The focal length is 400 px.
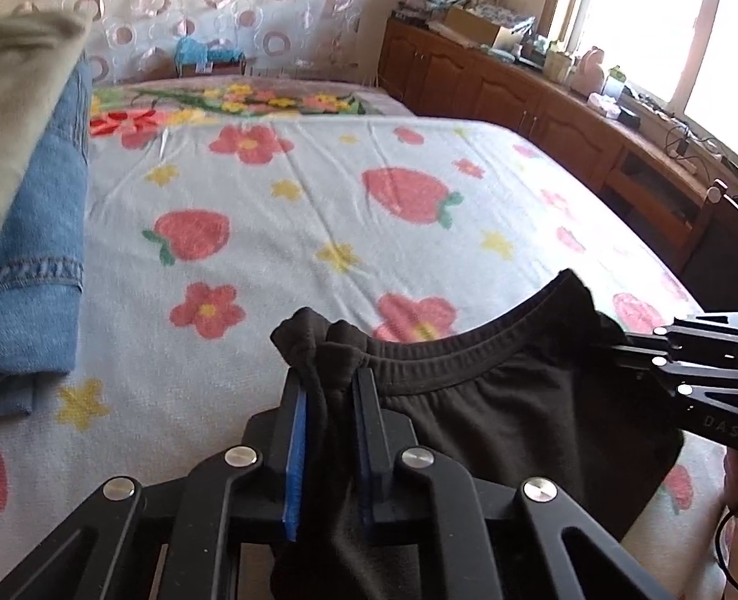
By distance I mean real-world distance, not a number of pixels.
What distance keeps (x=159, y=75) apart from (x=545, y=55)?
171.4 centimetres

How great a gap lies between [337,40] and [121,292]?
1.958m

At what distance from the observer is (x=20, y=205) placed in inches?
4.09

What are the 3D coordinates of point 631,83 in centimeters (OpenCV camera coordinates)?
(113.1, -87.6, 122.0)

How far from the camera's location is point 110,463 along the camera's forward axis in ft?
0.367

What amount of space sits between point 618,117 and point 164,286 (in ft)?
5.104

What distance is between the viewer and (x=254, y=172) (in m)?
0.254

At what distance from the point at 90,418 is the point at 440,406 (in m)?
0.134

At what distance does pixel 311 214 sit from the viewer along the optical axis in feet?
0.774

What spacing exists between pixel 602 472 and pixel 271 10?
1965 millimetres

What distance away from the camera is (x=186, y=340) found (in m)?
0.156

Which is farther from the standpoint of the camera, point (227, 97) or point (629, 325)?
point (227, 97)

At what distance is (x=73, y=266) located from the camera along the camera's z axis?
0.409ft

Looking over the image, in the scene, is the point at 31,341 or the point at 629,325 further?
the point at 629,325

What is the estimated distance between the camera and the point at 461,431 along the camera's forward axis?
0.141 metres

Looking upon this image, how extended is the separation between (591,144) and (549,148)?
178 mm

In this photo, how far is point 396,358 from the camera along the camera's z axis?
148 millimetres

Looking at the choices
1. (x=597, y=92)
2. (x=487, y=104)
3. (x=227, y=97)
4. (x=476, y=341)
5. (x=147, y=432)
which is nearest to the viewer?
(x=147, y=432)

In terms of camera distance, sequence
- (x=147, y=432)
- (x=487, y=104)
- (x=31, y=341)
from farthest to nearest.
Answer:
(x=487, y=104)
(x=147, y=432)
(x=31, y=341)

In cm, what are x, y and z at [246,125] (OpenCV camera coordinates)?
(-10.0, -14.5, 29.9)

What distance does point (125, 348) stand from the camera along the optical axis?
5.69 inches

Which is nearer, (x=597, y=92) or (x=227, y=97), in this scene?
(x=227, y=97)

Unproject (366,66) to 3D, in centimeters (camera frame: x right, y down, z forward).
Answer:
(1.1, -122.1, 185.0)
